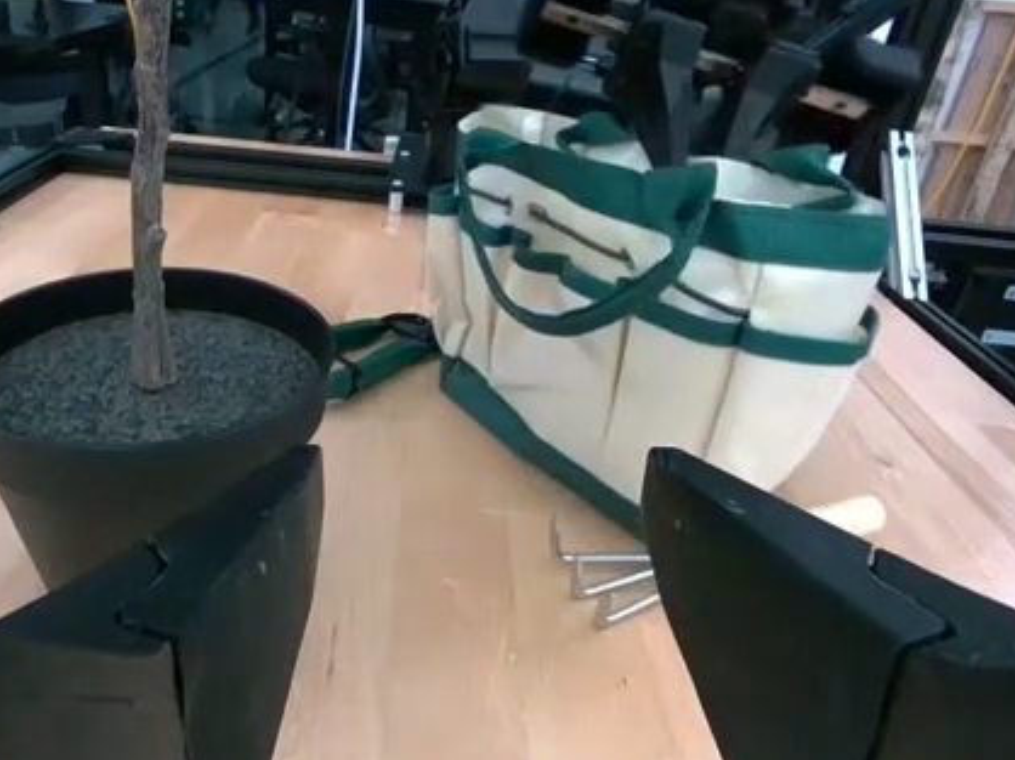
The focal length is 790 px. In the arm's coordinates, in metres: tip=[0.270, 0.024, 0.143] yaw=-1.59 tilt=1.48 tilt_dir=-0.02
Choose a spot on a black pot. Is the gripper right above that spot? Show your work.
Black pot: at (91, 494)
Going straight down, the gripper lands: below the image
Gap right in the image ~ -0.092 m
Gap up in the image ~ 0.088 m
Image right, in the arm's axes = (cos(yaw), sin(yaw)) = (cos(-1.59), sin(-1.59)) = (-0.019, -1.000)
Image up, in the arm's axes = (-sin(yaw), cos(yaw)) = (1.000, -0.019)
Move = gap right * image right + gap up * image up = -0.092 * (-0.019, -1.000) + 0.088 * (1.000, -0.019) = (0.090, 0.090) m
Target = tip + move = (0.270, 0.024) + (0.090, 0.090) = (0.360, 0.114) m
Distance to move = sqrt(0.090**2 + 0.090**2) = 0.127 m
Lined up (within 0.02 m)? 0.127 >= 0.02, so no
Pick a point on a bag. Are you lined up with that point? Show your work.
Bag: at (634, 372)
Going straight down, the gripper lands: below the image
Gap right in the image ~ 0.081 m
Gap up in the image ~ 0.173 m
Image right, in the arm's axes = (cos(yaw), sin(yaw)) = (cos(-1.59), sin(-1.59)) = (-0.019, -1.000)
Image up, in the arm's axes = (-sin(yaw), cos(yaw)) = (1.000, -0.019)
Move = gap right * image right + gap up * image up = 0.081 * (-0.019, -1.000) + 0.173 * (1.000, -0.019) = (0.171, -0.084) m
Target = tip + move = (0.270, 0.024) + (0.171, -0.084) = (0.441, -0.060) m
Distance to move = sqrt(0.171**2 + (-0.084)**2) = 0.191 m
Lined up (within 0.02 m)? 0.191 >= 0.02, so no
